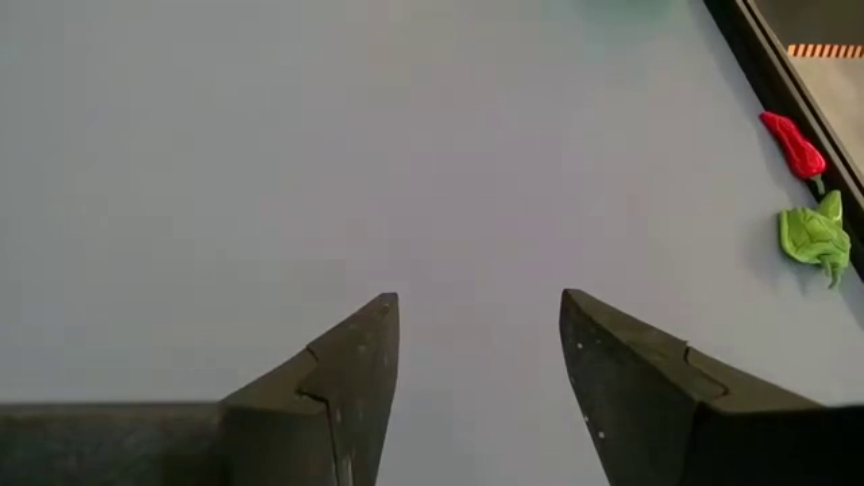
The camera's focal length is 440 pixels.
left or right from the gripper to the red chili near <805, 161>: right
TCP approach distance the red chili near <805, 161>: 18.3 cm
